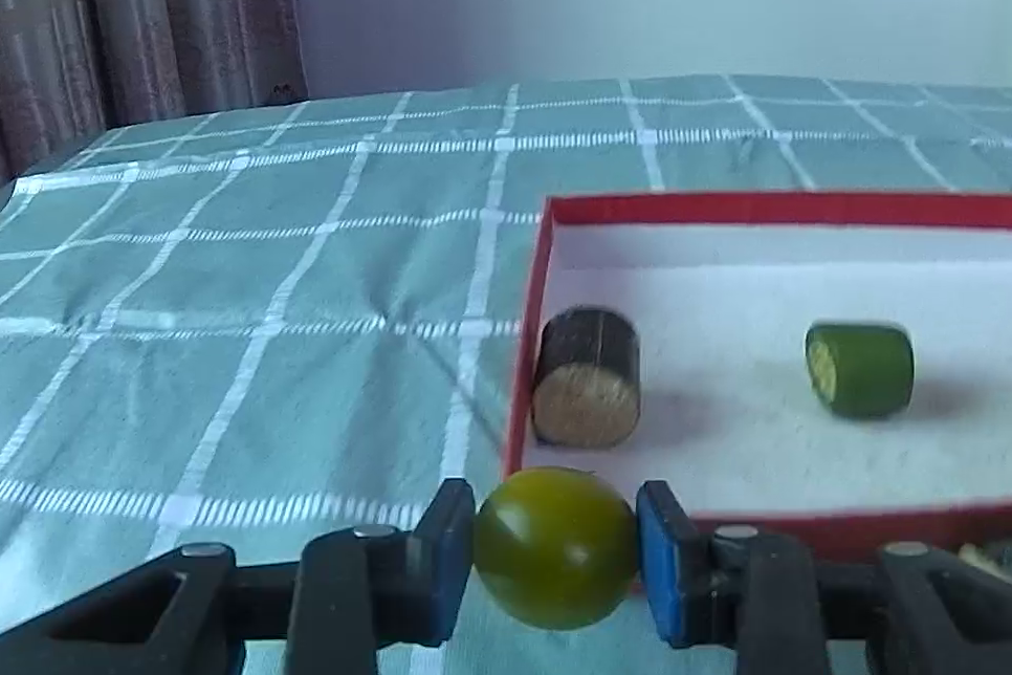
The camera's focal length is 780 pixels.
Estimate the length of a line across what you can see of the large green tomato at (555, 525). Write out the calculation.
Physical span ~ 3.1 cm
Endpoints: (555, 467), (555, 628)
Apparent span = 628 - 467 = 161 px
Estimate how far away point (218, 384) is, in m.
0.28
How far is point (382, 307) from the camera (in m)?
0.33
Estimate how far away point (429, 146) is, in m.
0.50
